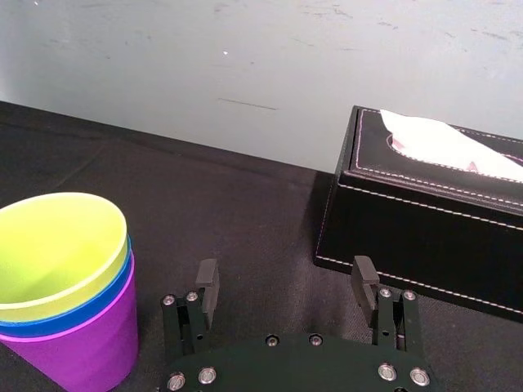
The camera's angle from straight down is 51 deg.
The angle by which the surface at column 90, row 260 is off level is 85 deg.
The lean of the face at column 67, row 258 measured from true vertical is 5 deg.
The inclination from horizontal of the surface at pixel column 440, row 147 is 28 deg.
